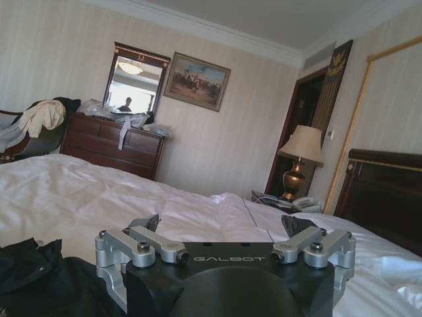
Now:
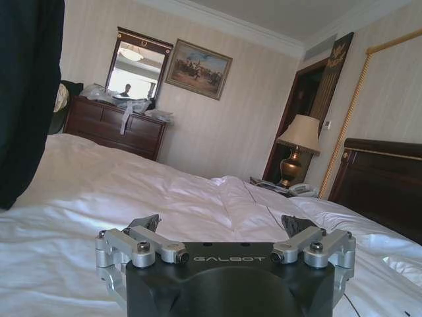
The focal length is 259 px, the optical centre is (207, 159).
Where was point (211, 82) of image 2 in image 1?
[210, 94]
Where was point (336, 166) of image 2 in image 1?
[341, 178]
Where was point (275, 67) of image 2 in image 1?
[275, 76]
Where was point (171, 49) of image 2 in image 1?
[168, 62]
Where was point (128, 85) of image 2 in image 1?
[128, 98]
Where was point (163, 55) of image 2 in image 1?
[160, 69]
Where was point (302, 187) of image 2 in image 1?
[306, 200]
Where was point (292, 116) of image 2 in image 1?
[293, 127]
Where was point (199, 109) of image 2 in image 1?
[198, 122]
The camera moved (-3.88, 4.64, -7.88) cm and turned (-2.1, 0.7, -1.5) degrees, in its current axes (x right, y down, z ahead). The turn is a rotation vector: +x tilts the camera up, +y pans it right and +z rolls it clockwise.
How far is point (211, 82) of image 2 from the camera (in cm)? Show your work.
Match in image 1: (210, 94)
Lens distortion: small
With the camera's turn undone = (210, 94) rotated by (2.1, -0.7, 1.5) degrees = (209, 84)
Parallax in x = 209 − 211 = -2 px, too small to triangulate
Depth ≈ 368.5 cm
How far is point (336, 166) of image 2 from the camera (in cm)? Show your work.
Match in image 1: (341, 178)
Lens distortion: small
With the camera's turn undone = (341, 178) rotated by (2.1, -0.7, 1.5) degrees = (336, 172)
Parallax in y = 172 − 166 = 6 px, too small to triangulate
Depth ≈ 224.4 cm
